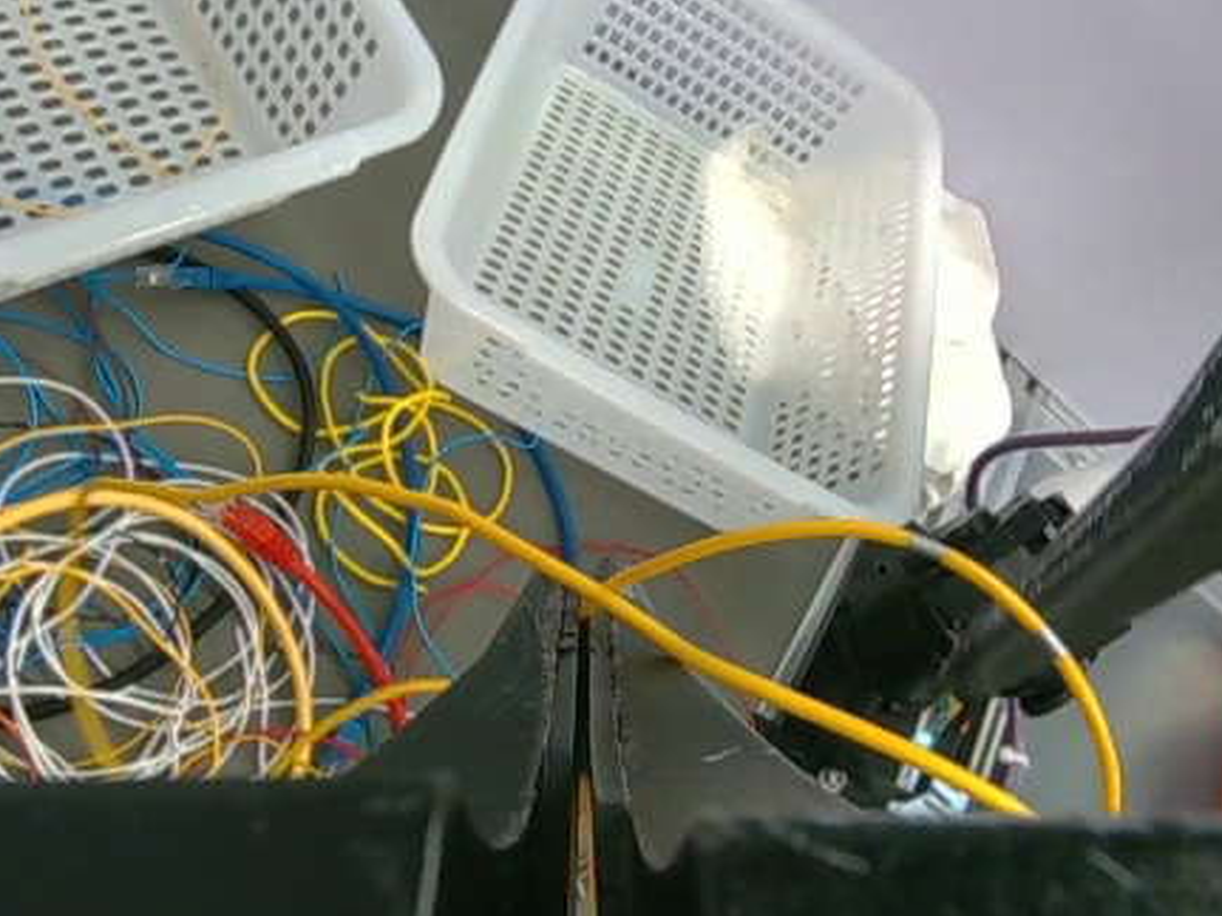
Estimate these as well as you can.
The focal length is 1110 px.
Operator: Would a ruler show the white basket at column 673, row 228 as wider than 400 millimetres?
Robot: No.
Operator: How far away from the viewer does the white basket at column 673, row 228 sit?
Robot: Roughly 683 millimetres.
